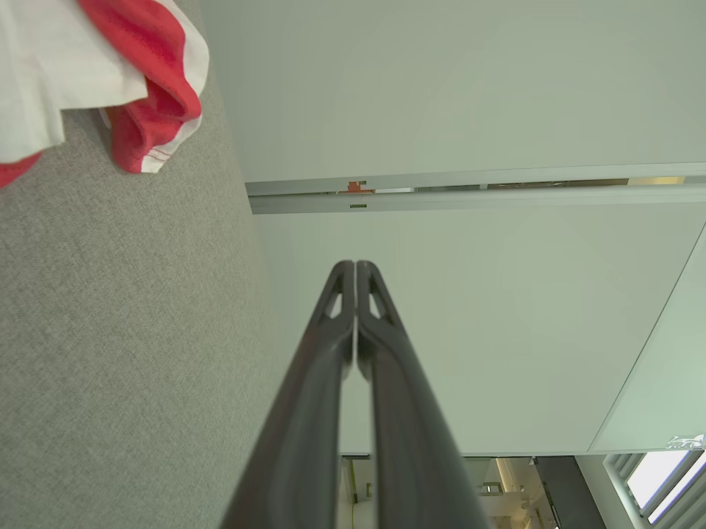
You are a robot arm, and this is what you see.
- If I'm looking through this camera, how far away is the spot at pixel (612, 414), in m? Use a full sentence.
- In camera coordinates, the spot at pixel (612, 414) has a depth of 1.020 m.
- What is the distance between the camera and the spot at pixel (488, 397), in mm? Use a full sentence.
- The spot at pixel (488, 397) has a depth from the camera of 1027 mm.
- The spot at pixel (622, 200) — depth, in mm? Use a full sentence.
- From where the picture was taken, the spot at pixel (622, 200) is about 698 mm away.
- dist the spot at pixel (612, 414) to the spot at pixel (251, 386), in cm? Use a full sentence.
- Taking depth into account, the spot at pixel (612, 414) and the spot at pixel (251, 386) are 108.0 cm apart.
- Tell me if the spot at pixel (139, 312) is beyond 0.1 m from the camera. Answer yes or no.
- yes
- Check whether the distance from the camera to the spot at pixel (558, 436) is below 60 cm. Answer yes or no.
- no
